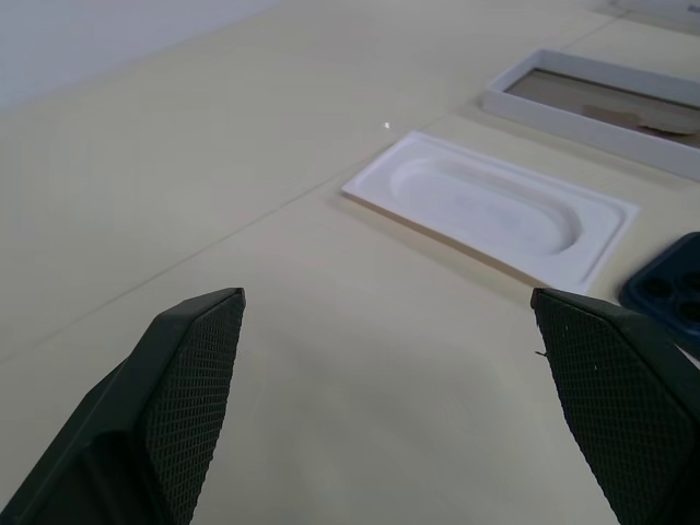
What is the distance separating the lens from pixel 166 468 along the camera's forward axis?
0.062 m

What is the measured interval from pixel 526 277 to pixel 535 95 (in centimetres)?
20.2

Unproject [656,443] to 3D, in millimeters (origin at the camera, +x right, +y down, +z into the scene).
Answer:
(45, 26, 62)

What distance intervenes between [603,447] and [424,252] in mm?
187

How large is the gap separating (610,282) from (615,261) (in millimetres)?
17

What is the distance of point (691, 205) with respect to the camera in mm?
258

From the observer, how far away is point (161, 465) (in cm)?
6.0

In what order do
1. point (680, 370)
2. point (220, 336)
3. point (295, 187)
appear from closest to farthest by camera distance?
1. point (680, 370)
2. point (220, 336)
3. point (295, 187)

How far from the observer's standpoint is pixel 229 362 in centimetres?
9.3

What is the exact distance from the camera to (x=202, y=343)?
7.7 cm

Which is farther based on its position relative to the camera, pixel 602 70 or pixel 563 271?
pixel 602 70

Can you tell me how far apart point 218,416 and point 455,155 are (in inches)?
10.84

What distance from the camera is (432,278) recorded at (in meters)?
0.243

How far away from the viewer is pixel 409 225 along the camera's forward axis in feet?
0.897

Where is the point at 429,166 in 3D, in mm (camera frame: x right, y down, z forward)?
(57, -70, 309)

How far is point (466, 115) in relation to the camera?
35.1cm

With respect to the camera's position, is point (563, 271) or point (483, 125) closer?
point (563, 271)

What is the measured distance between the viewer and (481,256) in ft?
0.819

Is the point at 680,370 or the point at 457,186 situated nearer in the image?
the point at 680,370

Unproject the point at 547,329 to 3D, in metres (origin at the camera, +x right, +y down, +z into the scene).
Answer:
(0.044, 0.015, 0.096)

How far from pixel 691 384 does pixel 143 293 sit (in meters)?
0.258

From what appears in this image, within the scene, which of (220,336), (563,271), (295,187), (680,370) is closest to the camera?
(680,370)

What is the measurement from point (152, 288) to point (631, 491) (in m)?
0.251
